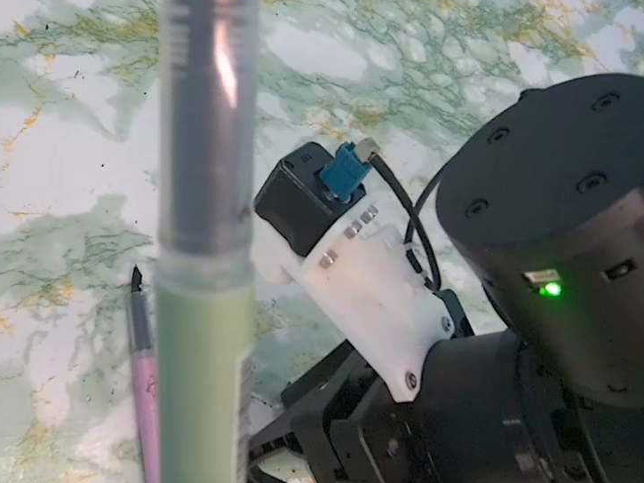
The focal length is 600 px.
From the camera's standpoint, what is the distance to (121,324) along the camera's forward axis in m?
0.288

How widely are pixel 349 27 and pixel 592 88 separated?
314 millimetres

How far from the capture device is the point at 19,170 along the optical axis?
276 millimetres

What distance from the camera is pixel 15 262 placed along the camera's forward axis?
26.4 cm

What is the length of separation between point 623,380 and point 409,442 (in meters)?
0.088

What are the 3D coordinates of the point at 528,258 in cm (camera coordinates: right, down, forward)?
(4.3, 0.3, 14.7)

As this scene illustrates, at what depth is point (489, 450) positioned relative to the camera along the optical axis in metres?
0.218

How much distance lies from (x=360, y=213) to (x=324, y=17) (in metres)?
0.255

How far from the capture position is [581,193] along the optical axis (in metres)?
0.145

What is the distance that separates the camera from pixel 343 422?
217mm

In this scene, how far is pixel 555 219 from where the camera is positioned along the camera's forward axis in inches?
5.69

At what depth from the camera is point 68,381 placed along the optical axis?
0.266 metres

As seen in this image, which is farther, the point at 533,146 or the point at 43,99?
the point at 43,99

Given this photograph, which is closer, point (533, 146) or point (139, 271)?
point (533, 146)

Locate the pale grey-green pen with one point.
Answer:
[205,348]

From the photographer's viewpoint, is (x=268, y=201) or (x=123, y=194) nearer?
(x=268, y=201)

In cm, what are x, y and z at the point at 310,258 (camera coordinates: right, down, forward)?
(-0.6, 0.5, 23.3)

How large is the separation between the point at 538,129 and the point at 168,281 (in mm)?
132
